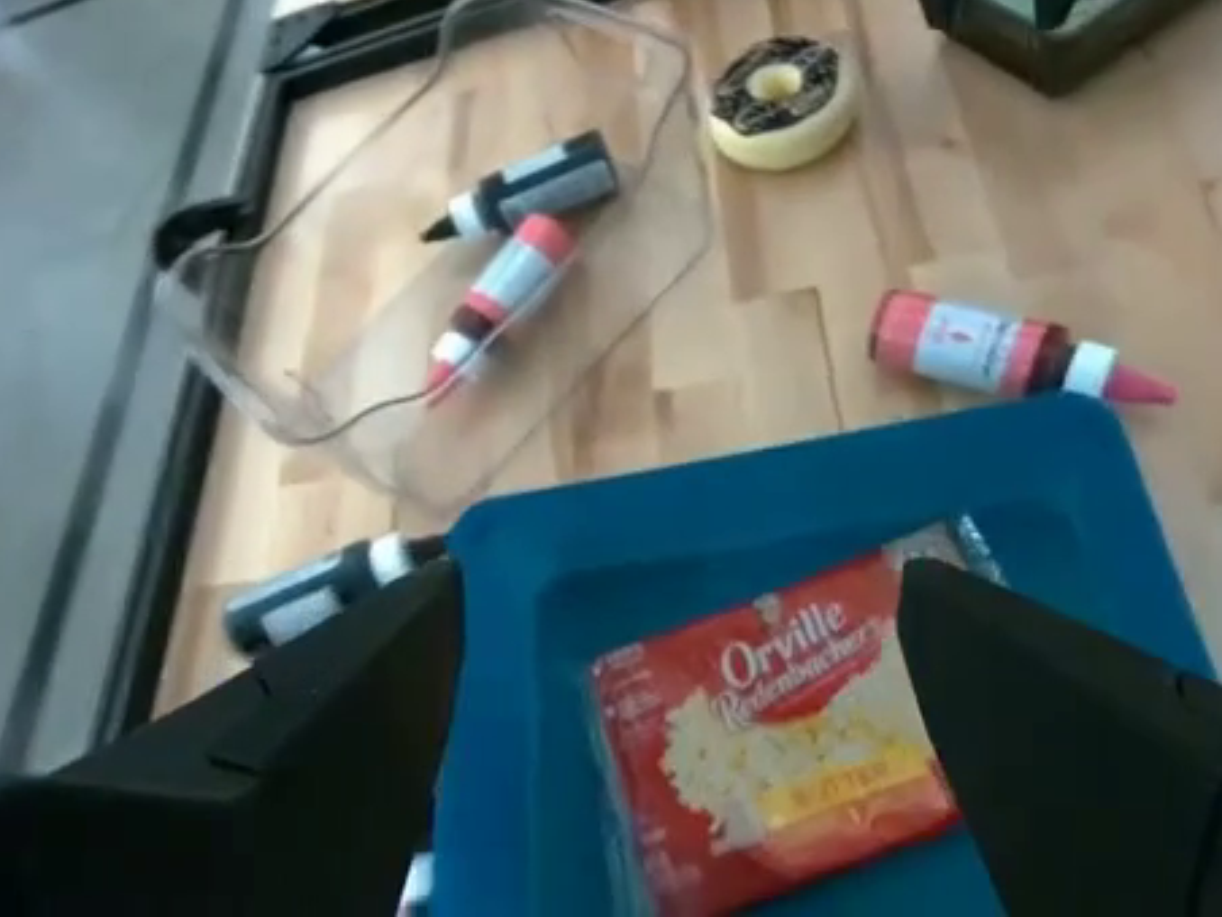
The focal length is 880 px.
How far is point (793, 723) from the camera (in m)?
0.331
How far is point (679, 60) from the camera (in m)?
0.554
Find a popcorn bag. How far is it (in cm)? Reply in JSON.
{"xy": [771, 758], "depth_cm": 32.7}
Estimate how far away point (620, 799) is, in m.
0.334
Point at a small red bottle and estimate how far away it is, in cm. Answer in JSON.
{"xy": [982, 350], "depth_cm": 36.3}
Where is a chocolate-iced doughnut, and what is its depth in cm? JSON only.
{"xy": [782, 109], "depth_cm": 46.5}
